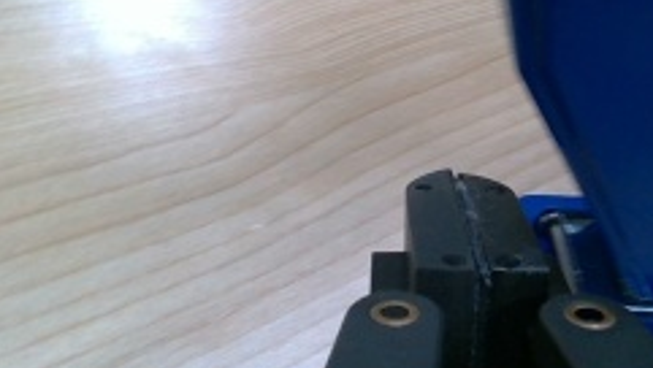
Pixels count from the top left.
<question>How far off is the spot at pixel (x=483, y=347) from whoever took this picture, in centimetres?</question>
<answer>approx. 6.1 centimetres</answer>
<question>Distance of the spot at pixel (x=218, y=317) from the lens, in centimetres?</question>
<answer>approx. 12.3 centimetres</answer>
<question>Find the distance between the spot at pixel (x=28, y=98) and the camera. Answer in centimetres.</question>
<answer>approx. 15.3 centimetres</answer>
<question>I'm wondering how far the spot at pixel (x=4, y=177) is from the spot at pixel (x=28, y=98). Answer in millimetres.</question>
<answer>approx. 24 millimetres</answer>
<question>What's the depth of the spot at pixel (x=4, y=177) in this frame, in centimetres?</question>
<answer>approx. 13.8 centimetres</answer>
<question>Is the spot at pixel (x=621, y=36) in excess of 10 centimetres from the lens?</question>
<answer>nope</answer>
